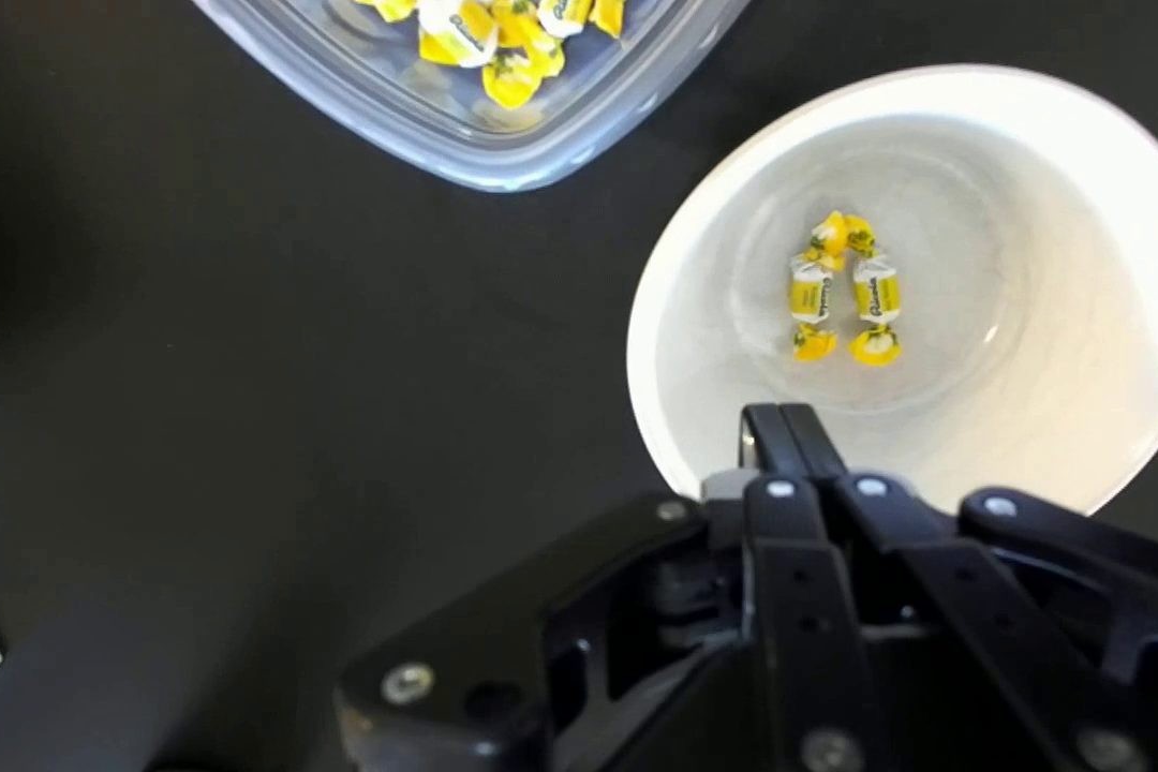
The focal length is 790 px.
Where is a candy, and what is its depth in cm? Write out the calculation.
Pixel: (875, 275)
Edge pixels: (873, 258), (880, 323)
Size in pixels = √((880 - 873)² + (323 - 258)²) = 65 px
Real size ≈ 2.3 cm
Depth = focal length · real size / size in pixels = 790 · 2.3 / 65 = 28.0 cm
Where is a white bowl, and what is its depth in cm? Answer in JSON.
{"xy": [969, 419], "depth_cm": 27.9}
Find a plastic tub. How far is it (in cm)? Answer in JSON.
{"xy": [412, 103], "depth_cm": 23.2}
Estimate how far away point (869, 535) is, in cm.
11.5
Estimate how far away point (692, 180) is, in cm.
28.5
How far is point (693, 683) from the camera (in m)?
0.09
